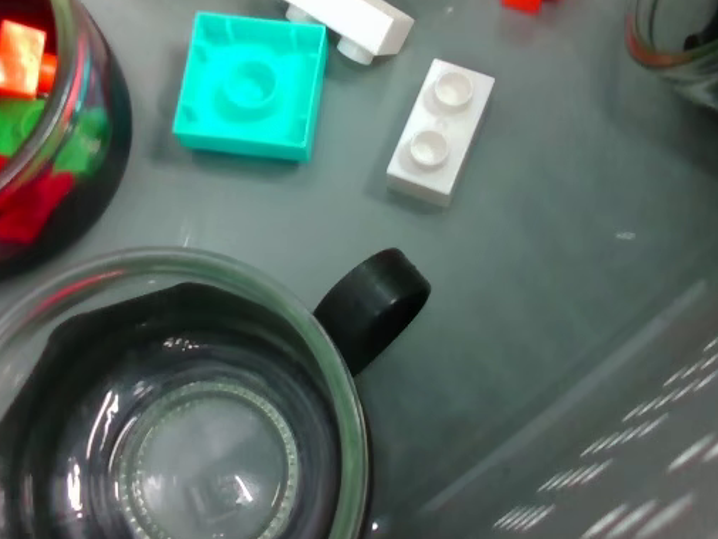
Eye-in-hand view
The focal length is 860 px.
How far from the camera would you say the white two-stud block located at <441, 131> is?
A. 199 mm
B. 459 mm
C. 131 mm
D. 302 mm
A
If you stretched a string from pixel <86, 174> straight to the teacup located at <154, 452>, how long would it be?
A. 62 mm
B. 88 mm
A
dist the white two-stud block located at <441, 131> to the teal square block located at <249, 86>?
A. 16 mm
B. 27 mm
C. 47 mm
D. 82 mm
C
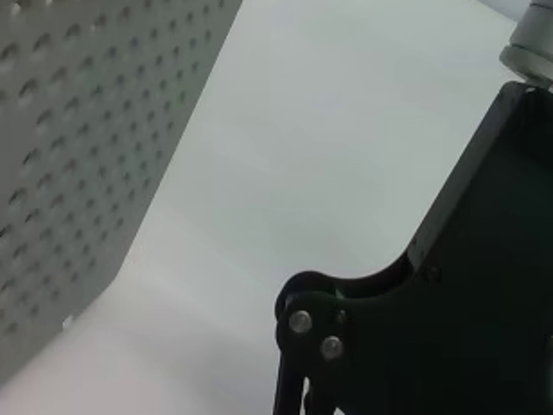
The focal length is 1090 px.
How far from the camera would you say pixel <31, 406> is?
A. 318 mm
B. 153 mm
A
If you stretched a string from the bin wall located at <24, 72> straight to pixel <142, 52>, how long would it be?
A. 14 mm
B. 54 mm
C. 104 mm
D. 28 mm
B
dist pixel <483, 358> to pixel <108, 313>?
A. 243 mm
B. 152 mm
B
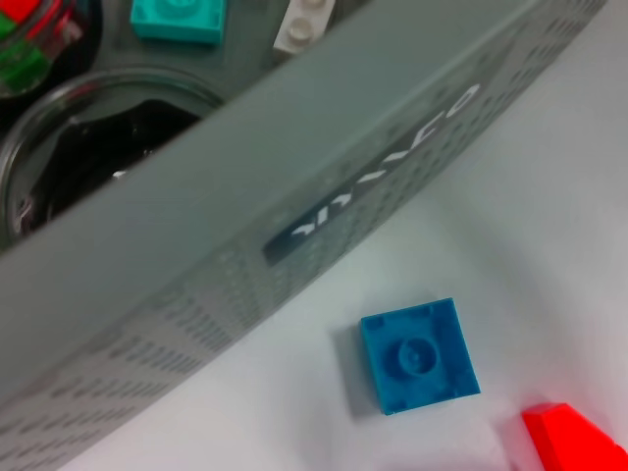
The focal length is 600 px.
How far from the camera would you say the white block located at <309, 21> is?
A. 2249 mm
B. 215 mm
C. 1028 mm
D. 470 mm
B
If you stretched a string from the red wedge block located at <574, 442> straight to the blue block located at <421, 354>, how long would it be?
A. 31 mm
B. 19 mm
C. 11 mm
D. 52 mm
D
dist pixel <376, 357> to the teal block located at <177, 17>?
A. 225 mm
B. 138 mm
B
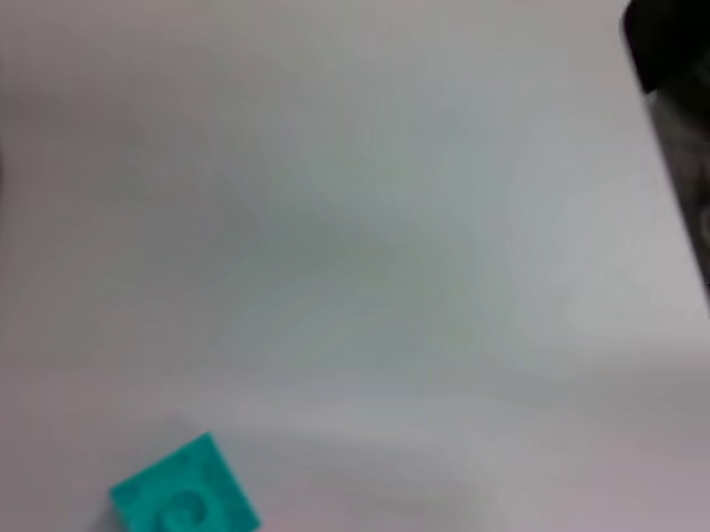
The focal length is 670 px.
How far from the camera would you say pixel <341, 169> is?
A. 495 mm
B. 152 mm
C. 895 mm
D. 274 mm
D
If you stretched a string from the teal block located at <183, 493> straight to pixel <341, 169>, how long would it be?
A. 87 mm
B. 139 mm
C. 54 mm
B
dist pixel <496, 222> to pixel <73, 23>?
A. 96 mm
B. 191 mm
B
